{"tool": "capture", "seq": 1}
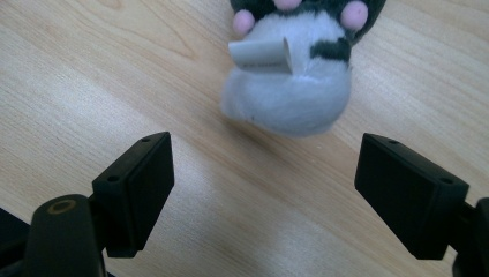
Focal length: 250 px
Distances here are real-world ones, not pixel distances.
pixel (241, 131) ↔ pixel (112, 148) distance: 0.074 metres
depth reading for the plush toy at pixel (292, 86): 0.088 metres
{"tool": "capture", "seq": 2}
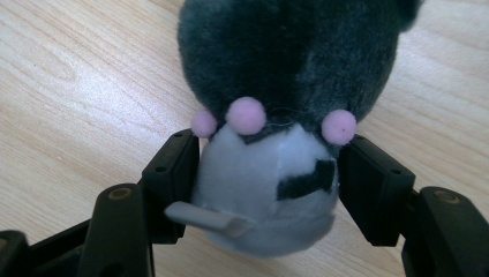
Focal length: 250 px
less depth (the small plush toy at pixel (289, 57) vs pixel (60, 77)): the small plush toy at pixel (289, 57)
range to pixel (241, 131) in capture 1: 0.141 metres
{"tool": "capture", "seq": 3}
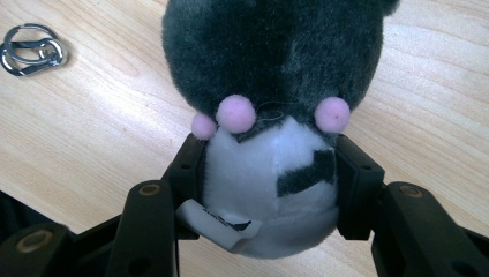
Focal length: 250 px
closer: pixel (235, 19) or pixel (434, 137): pixel (235, 19)
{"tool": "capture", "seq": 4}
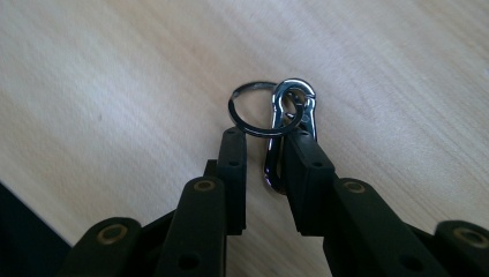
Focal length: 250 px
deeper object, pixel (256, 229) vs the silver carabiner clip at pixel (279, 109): pixel (256, 229)
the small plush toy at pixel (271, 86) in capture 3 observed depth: 0.072 metres
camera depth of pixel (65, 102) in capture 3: 0.181 metres
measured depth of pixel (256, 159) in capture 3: 0.076 metres
